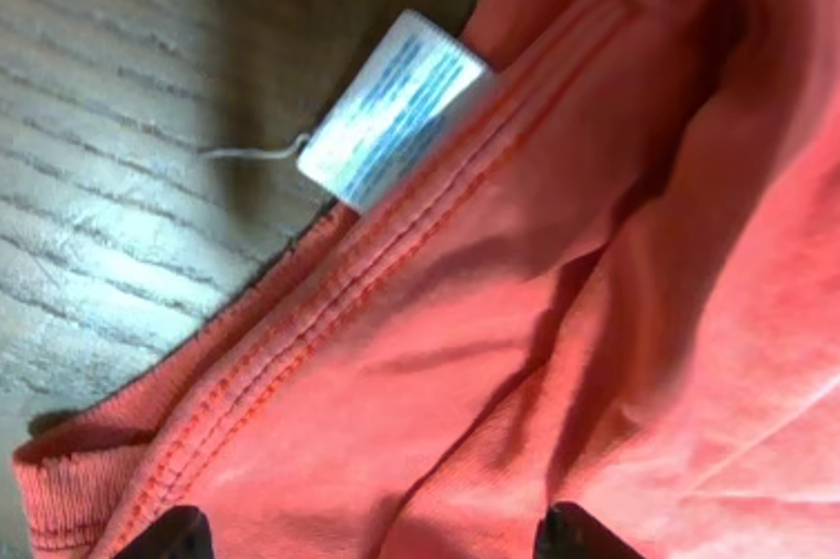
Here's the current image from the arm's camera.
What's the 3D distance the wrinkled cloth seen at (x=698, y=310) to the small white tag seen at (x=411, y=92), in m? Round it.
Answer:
0.06 m
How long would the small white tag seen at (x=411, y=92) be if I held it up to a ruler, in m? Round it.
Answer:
0.03 m
